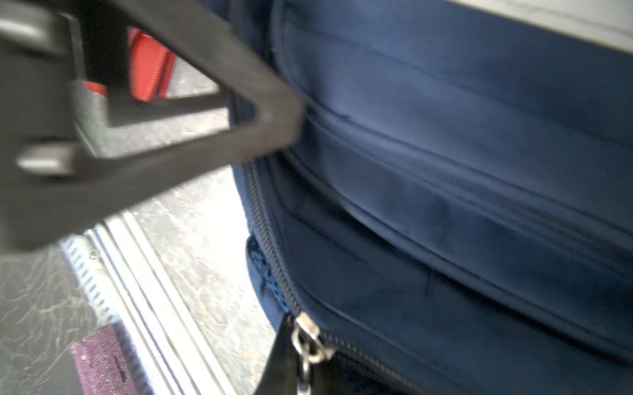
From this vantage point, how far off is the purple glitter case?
24.2 centimeters
